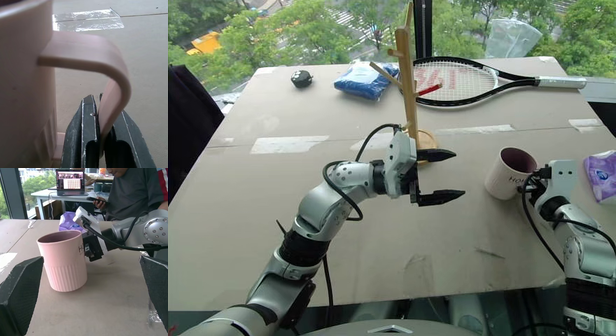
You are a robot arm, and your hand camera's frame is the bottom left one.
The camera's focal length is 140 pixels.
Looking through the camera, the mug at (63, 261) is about 0.22 metres away.
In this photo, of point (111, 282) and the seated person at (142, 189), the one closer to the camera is point (111, 282).
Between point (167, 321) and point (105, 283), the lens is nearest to point (167, 321).
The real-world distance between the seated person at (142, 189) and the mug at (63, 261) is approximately 0.82 metres.
